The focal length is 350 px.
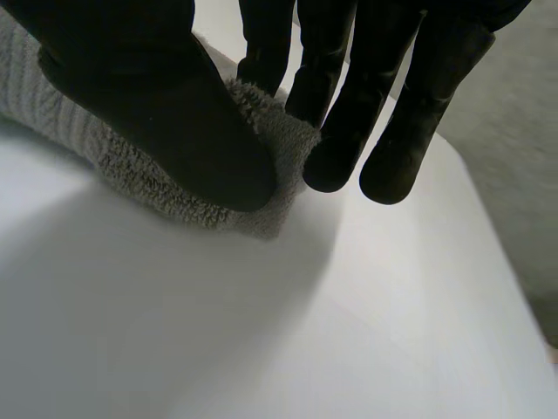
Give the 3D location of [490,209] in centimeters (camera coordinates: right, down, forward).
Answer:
(41.9, 0.6, 66.5)

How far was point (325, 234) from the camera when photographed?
19.0 centimetres

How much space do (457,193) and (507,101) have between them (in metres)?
0.28

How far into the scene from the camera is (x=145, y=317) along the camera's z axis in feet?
0.35

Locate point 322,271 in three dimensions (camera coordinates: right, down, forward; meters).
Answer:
(0.022, 0.032, 0.168)

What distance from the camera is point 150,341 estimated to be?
105 millimetres

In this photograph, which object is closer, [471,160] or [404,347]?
[404,347]

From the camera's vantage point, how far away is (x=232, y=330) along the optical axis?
0.12 meters

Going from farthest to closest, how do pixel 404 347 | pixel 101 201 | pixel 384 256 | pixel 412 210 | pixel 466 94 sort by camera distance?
pixel 466 94, pixel 412 210, pixel 384 256, pixel 404 347, pixel 101 201

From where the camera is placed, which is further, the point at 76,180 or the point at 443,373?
the point at 443,373

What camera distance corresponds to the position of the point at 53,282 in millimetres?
99

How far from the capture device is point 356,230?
0.697ft

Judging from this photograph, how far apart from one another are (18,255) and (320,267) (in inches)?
4.74

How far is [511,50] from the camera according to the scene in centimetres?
53.4

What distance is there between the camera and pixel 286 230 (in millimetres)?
173

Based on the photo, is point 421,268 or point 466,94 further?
point 466,94

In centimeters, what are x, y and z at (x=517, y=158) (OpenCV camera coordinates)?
(43.1, -8.6, 60.8)

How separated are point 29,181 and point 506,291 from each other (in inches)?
13.45

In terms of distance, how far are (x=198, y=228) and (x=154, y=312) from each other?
0.133 ft

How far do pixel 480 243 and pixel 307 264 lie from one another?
25.9cm

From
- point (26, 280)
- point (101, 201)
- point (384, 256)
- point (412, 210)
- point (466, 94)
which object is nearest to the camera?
point (26, 280)

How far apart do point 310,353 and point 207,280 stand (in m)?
0.05

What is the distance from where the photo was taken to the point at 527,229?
2.177 feet
